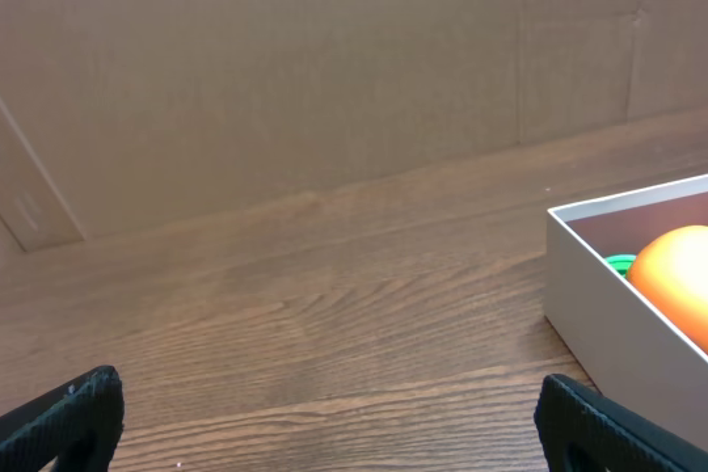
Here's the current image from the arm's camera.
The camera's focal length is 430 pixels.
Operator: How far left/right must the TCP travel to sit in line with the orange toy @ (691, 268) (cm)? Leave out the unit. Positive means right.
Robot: +18.1
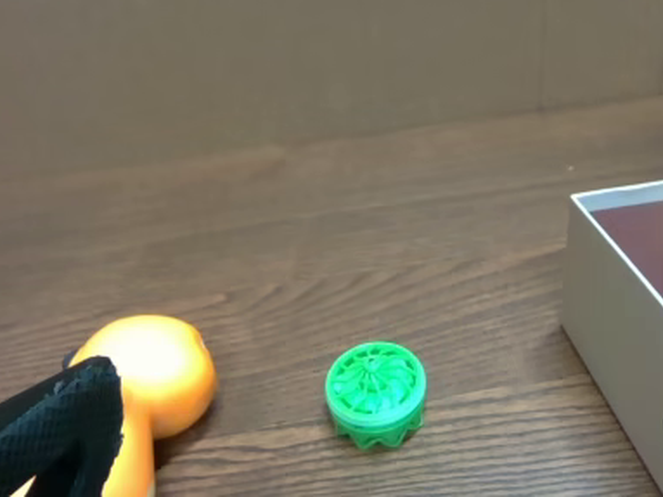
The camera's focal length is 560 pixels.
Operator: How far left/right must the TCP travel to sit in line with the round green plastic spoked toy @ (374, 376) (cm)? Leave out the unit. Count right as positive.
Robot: -1.1
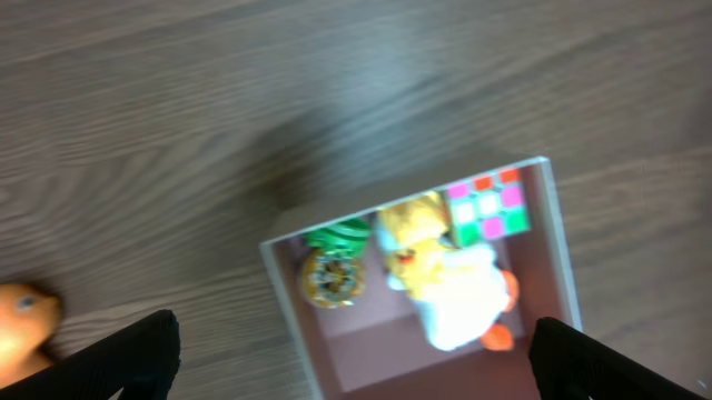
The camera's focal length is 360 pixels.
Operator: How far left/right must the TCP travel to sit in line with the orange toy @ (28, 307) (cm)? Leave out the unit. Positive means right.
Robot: -25.3
